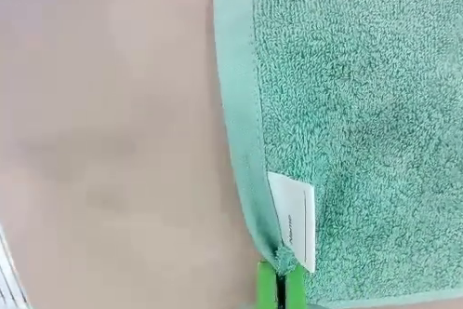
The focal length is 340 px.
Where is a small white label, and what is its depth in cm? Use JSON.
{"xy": [293, 196], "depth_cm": 13.4}
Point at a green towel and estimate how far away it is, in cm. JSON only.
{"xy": [403, 86], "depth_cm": 13.2}
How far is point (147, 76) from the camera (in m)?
0.141
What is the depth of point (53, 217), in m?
0.167
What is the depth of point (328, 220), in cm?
14.3
